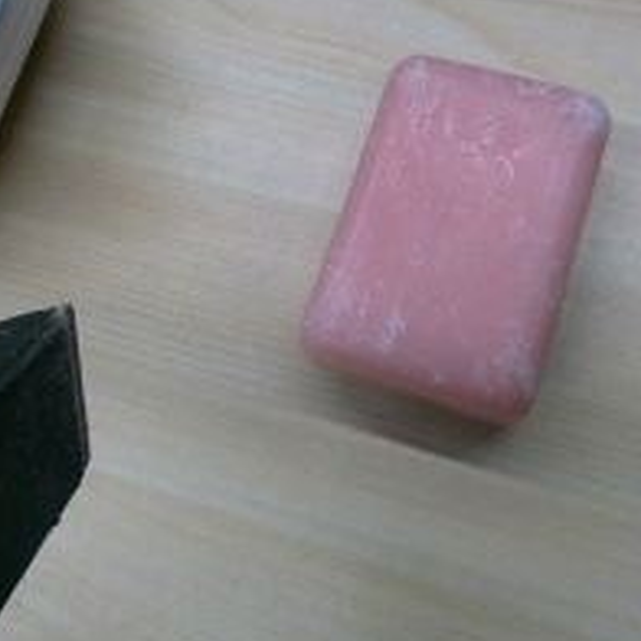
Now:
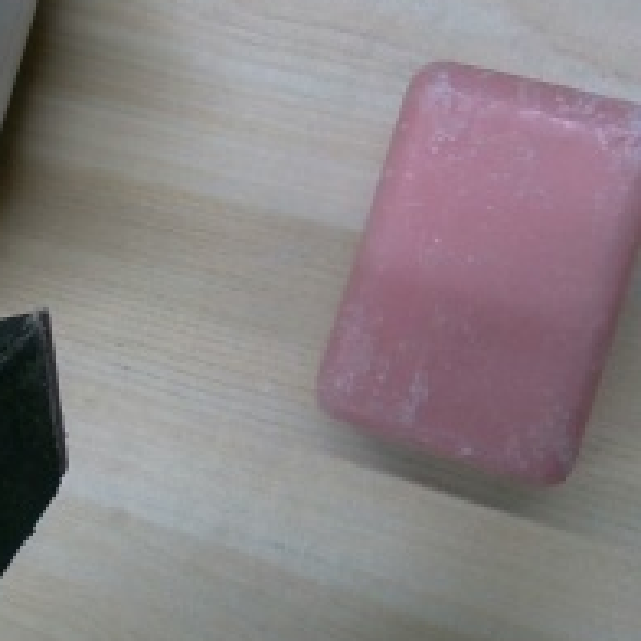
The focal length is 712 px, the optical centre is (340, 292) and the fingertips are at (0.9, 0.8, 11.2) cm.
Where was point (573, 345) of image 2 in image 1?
[533, 283]
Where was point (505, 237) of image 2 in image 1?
[473, 192]
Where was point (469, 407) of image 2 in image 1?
[441, 337]
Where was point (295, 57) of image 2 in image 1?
[286, 64]
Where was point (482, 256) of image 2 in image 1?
[453, 208]
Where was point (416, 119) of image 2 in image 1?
[397, 96]
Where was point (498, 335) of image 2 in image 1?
[467, 274]
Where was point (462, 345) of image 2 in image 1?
[435, 283]
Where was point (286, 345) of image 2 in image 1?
[267, 311]
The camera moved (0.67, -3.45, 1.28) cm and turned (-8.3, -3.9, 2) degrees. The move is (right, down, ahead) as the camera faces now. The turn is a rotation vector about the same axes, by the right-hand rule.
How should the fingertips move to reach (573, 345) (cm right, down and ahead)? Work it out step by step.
Match in image 1: (533, 283)
Lens distortion: small
With the camera's turn undone = (533, 283) rotated by (8.3, 3.9, -2) degrees = (587, 170)
Parallax in y = 170 − 345 = -175 px
Pixels from centre = 170 − 292 = -122 px
Depth = (focal length × move down − pixels from centre × move ahead) ÷ parallax = (712 × (-3.45) − (-122) × 1.28) ÷ (-175) = (-2456.4 − (-156.16)) ÷ (-175) = -2300.24 ÷ (-175) = 13.1 cm
Right of the camera = (x − centre x) × depth ÷ focal length = (573 − 340) × 13.1 ÷ 712 = 4.3 cm
Down from the camera = (y − centre y) × depth ÷ focal length = (345 − 292) × 13.1 ÷ 712 = 1.0 cm
From the fingertips = (right, down, depth) − fingertips = (4.3, 1.0, 13.1) − (0.9, 0.8, 11.2) = (3.4, 0.2, 1.9) cm
Is that point where the fingertips would close? no
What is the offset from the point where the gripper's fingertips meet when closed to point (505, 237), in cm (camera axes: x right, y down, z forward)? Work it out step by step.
Match in image 1: (473, 192)
Lens distortion: small
With the camera's turn undone = (473, 192) rotated by (8.3, 3.9, -2) degrees = (524, 76)
Parallax in y = 76 − 237 = -161 px
Pixels from centre = 76 − 292 = -216 px
Depth = (focal length × move down − pixels from centre × move ahead) ÷ parallax = (712 × (-3.45) − (-216) × 1.28) ÷ (-161) = (-2456.4 − (-276.48)) ÷ (-161) = -2179.92 ÷ (-161) = 13.5 cm
Right of the camera = (x − centre x) × depth ÷ focal length = (505 − 340) × 13.5 ÷ 712 = 3.1 cm
Down from the camera = (y − centre y) × depth ÷ focal length = (237 − 292) × 13.5 ÷ 712 = -1.0 cm
From the fingertips = (right, down, depth) − fingertips = (3.1, -1.0, 13.5) − (0.9, 0.8, 11.2) = (2.2, -1.8, 2.3) cm
Is that point where the fingertips would close? no
